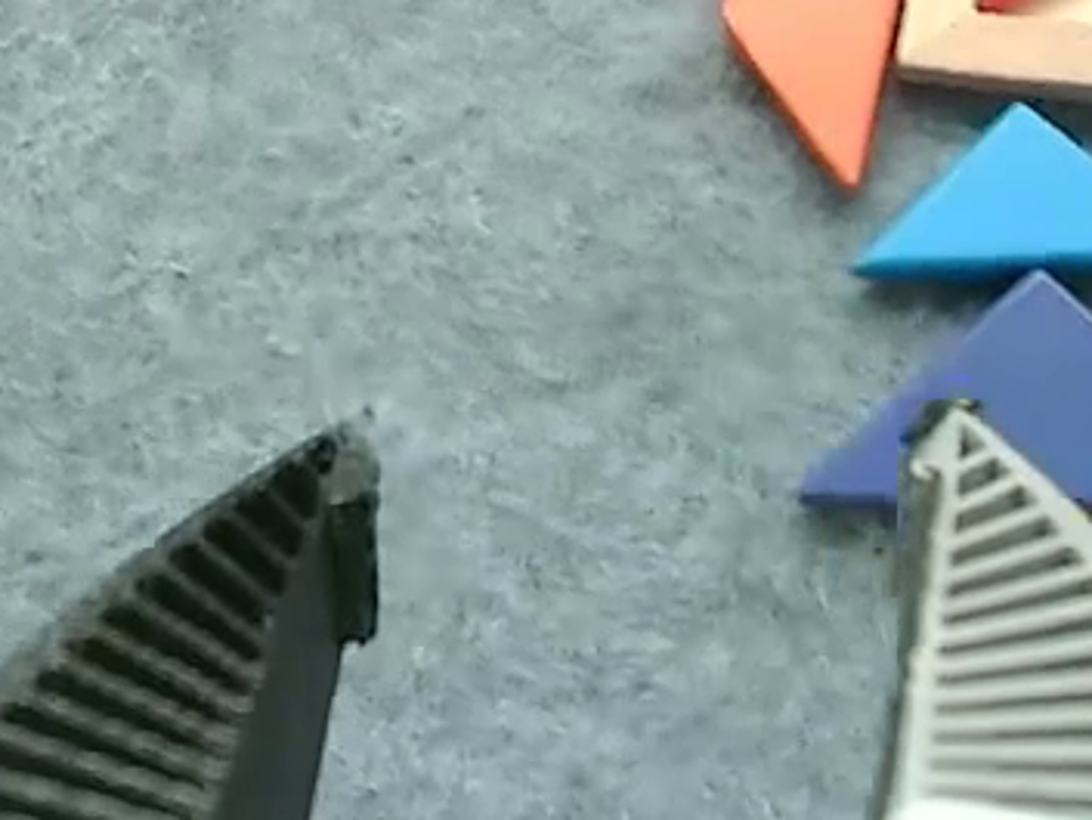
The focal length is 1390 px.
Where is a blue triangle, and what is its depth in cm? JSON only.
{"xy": [1025, 202], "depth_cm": 19.8}
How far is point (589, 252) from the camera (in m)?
0.224
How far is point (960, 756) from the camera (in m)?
0.083
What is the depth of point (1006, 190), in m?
0.199
